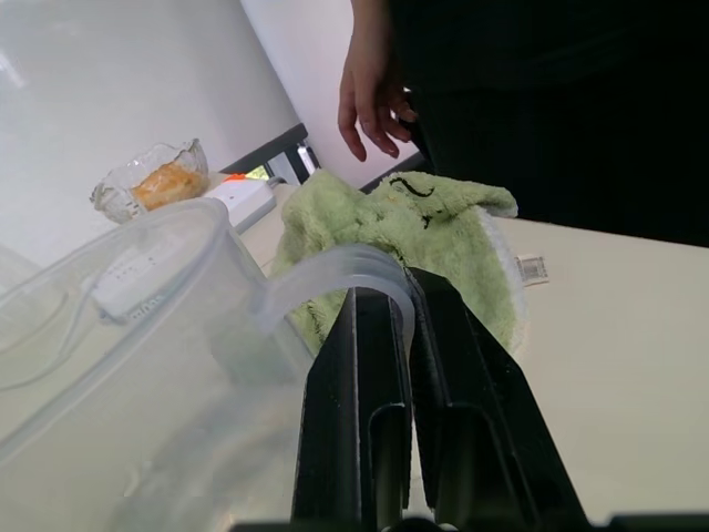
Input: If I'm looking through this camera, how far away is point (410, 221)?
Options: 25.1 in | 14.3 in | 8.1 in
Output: 8.1 in
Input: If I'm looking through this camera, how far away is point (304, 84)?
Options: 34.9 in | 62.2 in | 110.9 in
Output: 34.9 in
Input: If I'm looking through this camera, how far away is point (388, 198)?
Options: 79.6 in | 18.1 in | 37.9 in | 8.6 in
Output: 8.6 in
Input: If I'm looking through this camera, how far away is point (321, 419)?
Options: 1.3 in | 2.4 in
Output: 2.4 in
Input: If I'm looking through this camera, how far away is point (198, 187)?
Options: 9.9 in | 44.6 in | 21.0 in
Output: 21.0 in
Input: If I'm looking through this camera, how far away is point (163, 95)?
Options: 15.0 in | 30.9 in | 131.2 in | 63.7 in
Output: 30.9 in
